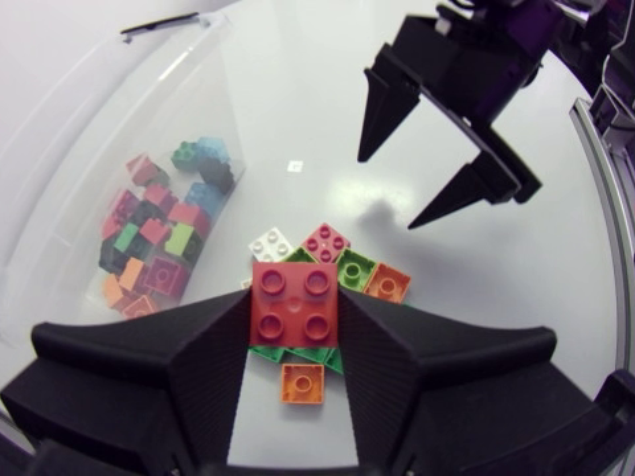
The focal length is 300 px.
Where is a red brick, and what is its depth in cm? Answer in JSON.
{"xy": [295, 303], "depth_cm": 10.0}
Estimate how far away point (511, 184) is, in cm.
14.7
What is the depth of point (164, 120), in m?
0.184
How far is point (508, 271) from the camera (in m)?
0.233
